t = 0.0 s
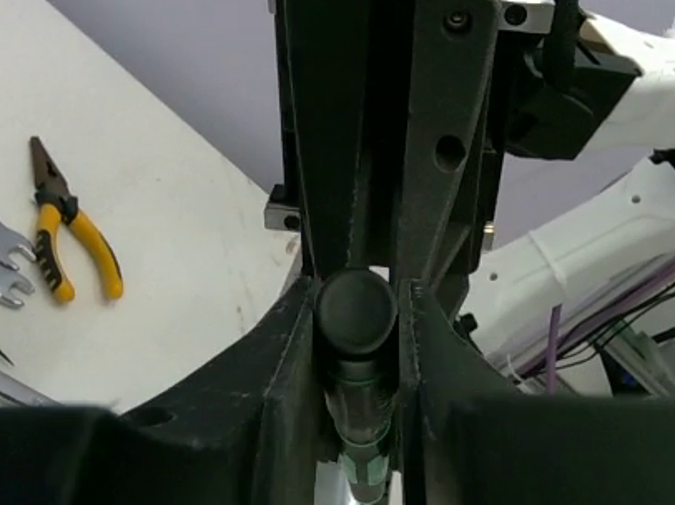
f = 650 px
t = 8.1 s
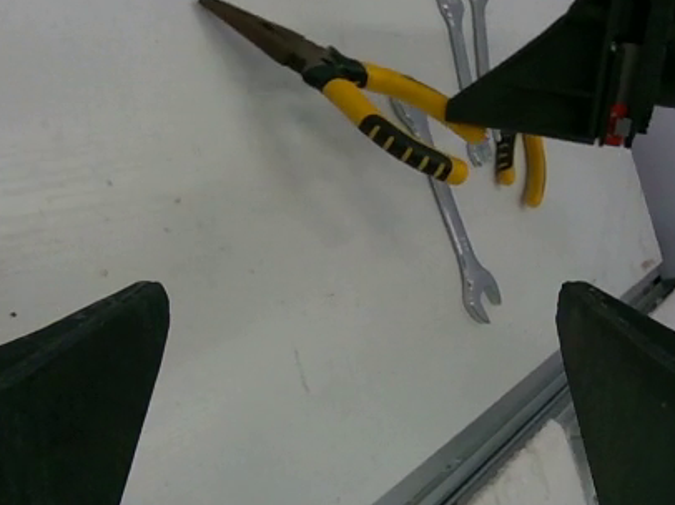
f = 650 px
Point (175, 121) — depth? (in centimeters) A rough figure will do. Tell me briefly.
About 32 cm from the camera.
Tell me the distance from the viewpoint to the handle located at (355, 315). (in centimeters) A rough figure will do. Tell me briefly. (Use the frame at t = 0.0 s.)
12 cm from the camera.
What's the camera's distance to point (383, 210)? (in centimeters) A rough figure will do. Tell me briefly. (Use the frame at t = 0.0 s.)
18 cm, roughly.
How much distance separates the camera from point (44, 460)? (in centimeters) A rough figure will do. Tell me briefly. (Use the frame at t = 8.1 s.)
Close to 10 cm.
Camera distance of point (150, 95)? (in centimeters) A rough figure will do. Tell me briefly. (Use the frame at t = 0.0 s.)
Depth: 72 cm.
